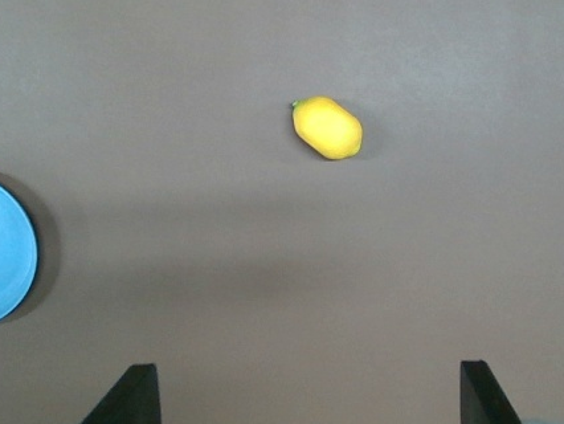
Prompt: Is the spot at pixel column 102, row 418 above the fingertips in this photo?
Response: No.

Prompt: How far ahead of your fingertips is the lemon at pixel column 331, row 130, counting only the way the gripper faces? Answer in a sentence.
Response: The gripper's remaining advance to be level with the lemon at pixel column 331, row 130 is 422 mm.

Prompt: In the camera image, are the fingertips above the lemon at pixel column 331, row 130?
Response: No.

